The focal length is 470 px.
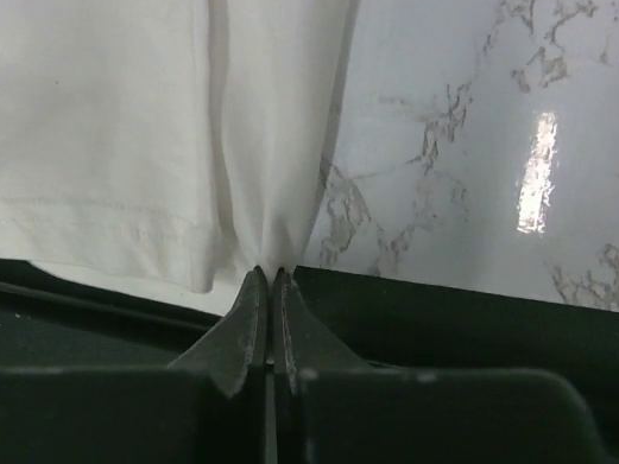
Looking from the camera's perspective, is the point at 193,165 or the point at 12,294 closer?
the point at 193,165

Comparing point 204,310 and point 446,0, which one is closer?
point 446,0

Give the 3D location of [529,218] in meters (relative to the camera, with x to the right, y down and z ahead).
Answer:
(0.058, -0.004, 0.127)

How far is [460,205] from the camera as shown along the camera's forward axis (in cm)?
13.1

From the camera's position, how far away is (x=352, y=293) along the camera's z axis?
0.147m

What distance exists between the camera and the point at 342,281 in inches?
5.78

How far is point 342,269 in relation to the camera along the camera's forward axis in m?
0.146

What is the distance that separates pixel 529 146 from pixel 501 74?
20 millimetres

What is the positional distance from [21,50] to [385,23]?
12.5 centimetres

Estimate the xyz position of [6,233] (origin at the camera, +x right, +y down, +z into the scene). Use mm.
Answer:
(-112, 1, 163)

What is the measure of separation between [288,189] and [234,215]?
0.81 inches

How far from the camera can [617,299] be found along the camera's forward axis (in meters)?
0.125

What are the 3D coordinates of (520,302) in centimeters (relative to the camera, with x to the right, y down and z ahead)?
(5.8, 1.9, 13.3)

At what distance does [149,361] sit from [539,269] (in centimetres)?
13.8

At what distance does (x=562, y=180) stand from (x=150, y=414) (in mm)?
121

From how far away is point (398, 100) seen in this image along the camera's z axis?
0.129 meters

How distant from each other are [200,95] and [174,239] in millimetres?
47

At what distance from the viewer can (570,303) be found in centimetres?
12.9

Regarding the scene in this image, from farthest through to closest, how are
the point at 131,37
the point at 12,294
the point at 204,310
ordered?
the point at 12,294
the point at 204,310
the point at 131,37

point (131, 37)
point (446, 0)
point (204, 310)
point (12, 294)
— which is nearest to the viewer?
point (446, 0)

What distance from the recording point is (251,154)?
0.140 metres

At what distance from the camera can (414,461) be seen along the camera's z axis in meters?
0.031

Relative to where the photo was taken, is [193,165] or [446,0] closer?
[446,0]
